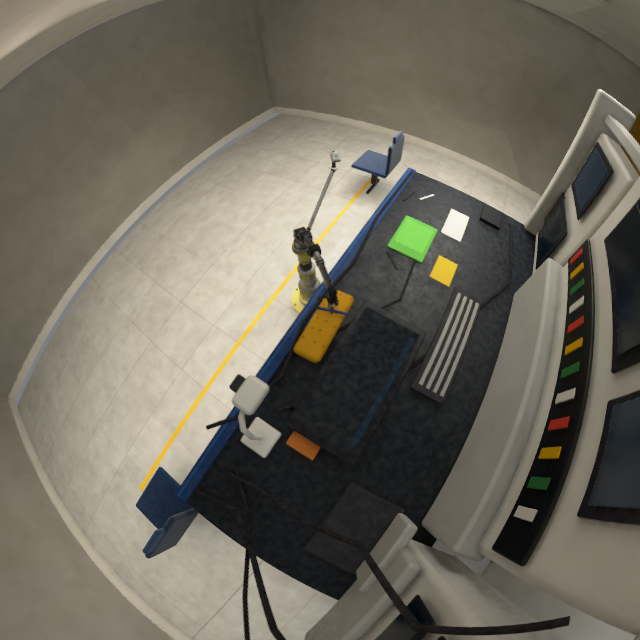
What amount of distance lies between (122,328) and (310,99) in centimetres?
535.2

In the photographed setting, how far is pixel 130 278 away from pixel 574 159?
17.101 feet

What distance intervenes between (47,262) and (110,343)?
1.754m

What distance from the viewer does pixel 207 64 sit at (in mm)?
2986

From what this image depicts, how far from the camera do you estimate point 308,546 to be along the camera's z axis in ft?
4.228

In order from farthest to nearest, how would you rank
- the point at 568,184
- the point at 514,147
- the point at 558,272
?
the point at 514,147 > the point at 568,184 > the point at 558,272

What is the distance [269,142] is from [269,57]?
6.863ft

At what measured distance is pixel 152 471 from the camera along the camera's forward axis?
2184 mm

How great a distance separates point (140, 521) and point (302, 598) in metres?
1.826

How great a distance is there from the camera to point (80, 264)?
10.335 feet

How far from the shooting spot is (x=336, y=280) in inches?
80.13

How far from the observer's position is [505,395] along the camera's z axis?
4.243 ft

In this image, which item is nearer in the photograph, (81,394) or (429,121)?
(81,394)

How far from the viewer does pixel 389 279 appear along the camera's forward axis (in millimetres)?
2049

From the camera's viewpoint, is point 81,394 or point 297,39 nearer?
point 81,394

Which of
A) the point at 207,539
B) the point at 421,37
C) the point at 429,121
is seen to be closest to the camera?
the point at 207,539

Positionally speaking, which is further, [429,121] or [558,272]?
[429,121]

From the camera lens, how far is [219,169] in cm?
411.9

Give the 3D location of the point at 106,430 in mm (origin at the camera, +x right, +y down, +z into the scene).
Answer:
(-2489, 1288, 2362)

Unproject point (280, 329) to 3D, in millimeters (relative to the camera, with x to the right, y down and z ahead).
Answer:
(-401, 96, 2780)

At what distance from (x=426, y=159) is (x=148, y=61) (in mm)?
4796

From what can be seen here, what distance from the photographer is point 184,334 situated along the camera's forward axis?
2.819 meters

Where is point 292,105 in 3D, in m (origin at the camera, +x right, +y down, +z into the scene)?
(-0.593, -4.623, 4.682)
